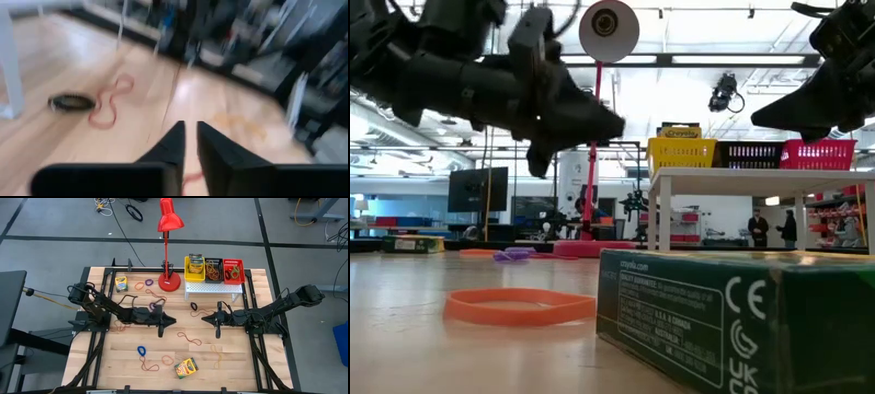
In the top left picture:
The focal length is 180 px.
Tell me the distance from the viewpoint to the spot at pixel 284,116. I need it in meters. ~0.507 meters.
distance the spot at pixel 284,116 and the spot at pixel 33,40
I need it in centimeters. ~64.3 centimeters.
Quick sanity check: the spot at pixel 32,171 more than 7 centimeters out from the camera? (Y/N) Y.
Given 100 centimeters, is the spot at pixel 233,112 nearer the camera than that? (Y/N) Y.
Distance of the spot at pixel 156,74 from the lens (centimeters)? ~42.2 centimeters.
